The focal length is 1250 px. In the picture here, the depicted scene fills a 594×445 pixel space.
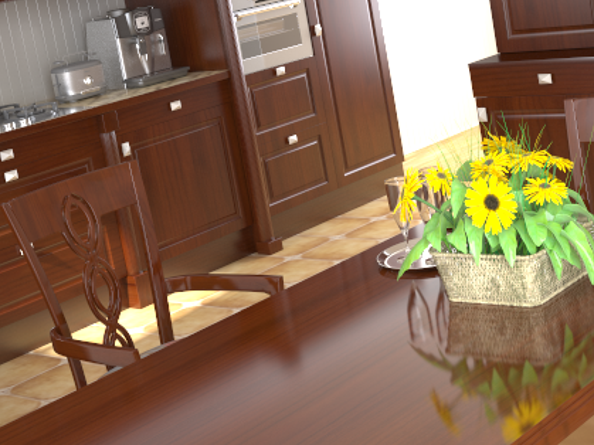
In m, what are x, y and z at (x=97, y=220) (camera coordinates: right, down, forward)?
(-0.40, -0.01, 2.63)

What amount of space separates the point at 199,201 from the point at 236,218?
8.9 inches

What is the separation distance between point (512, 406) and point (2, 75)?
408 centimetres

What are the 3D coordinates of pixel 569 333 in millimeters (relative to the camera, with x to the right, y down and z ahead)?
(377, 155, 1735)

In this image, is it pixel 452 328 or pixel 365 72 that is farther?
pixel 365 72

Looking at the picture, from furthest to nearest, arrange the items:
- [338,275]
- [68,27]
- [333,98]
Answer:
[333,98] > [68,27] > [338,275]

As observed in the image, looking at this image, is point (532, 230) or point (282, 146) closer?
point (532, 230)

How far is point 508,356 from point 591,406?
166mm

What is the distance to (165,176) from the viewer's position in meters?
5.14

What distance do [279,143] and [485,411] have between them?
4.11 metres

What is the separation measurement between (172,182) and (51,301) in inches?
106

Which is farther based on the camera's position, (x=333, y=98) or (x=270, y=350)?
(x=333, y=98)

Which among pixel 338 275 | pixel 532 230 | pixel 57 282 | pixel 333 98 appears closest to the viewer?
pixel 532 230

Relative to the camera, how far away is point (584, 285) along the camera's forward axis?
75.6 inches

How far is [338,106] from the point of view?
5.86 metres

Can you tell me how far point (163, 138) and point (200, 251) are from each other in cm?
51

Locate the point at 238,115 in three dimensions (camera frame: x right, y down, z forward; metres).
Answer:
(-0.24, -0.45, 5.35)

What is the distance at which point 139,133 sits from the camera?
5.04 meters

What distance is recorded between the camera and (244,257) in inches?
217

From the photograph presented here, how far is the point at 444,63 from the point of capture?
734 cm

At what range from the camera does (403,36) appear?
707cm

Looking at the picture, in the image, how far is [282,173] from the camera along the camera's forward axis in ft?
18.4

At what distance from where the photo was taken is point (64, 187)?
8.51 feet
